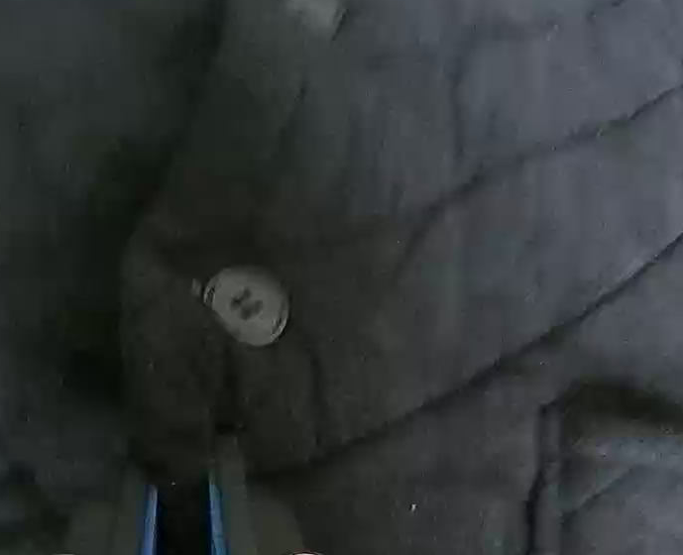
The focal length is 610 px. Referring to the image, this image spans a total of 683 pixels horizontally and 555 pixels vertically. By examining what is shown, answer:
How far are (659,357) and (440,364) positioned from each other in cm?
8.2

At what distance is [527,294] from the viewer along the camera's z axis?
0.564 feet

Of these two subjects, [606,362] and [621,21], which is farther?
[621,21]

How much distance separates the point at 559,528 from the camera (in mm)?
150

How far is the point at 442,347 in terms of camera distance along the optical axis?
0.521 feet

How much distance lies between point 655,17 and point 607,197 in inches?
5.37

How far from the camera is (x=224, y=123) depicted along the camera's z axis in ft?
0.54

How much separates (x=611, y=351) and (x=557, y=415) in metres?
0.03

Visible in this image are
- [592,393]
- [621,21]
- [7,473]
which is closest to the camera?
[7,473]

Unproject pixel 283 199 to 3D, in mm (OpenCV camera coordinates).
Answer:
(-15, -20, 161)

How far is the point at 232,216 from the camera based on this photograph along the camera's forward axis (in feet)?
0.52

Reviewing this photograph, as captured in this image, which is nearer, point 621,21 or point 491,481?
point 491,481

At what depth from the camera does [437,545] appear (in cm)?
14.1

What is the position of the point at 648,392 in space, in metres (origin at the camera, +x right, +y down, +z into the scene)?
(0.098, 0.034, 0.173)

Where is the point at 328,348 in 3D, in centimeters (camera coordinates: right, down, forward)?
(-0.3, 1.7, 15.2)

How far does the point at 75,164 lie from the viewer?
6.02 inches

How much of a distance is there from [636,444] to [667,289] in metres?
0.06

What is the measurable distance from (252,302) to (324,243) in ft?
0.08

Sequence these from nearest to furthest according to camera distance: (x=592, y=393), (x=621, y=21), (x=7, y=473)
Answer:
(x=7, y=473) < (x=592, y=393) < (x=621, y=21)

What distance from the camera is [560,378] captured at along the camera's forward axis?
0.17m

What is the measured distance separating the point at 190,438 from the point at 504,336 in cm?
8.8

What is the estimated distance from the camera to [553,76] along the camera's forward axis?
0.21 meters
